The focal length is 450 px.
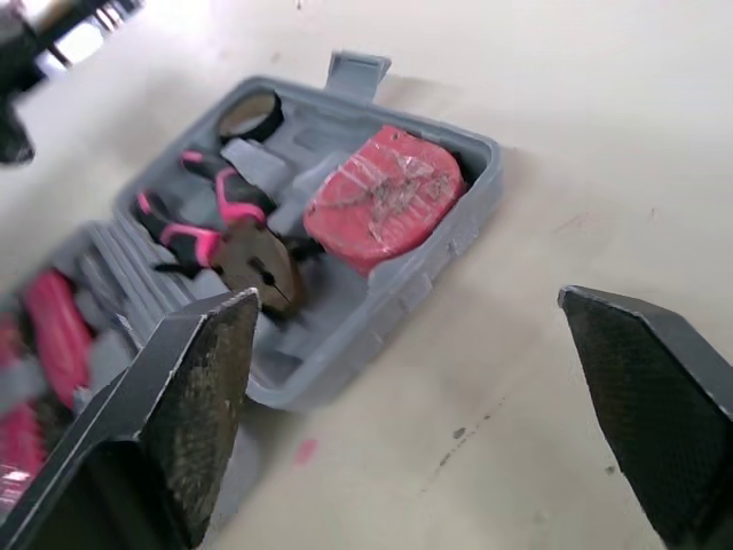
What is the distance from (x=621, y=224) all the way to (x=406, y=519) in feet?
0.348

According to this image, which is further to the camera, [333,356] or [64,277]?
[64,277]

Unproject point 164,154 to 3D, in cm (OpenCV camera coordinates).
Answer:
(-11.9, -7.1, 25.8)

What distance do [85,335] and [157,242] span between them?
0.054 meters

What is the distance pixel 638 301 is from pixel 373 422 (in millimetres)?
83

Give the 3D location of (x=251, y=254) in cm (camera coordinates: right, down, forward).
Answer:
(-4.8, -0.8, 18.2)

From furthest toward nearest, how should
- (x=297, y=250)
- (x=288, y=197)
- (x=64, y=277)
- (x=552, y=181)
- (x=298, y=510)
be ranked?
(x=64, y=277), (x=288, y=197), (x=297, y=250), (x=552, y=181), (x=298, y=510)

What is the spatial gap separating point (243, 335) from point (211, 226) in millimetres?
140

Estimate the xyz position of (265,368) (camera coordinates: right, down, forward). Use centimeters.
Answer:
(-3.5, 3.1, 15.0)

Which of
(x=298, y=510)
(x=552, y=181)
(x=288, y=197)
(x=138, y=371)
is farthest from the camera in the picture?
(x=288, y=197)

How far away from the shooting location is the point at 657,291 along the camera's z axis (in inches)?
4.70

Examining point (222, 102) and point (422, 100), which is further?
point (222, 102)

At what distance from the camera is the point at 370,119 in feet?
0.635

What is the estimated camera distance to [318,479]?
0.439 ft

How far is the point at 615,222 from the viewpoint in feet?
0.443

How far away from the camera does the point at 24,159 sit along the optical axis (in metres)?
0.230

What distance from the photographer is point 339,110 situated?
0.691 ft

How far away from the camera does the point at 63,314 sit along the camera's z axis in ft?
0.719

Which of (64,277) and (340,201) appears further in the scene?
(64,277)

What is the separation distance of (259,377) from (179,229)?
0.336 feet

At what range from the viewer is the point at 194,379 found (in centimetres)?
6.7

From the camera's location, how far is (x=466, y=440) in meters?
0.122
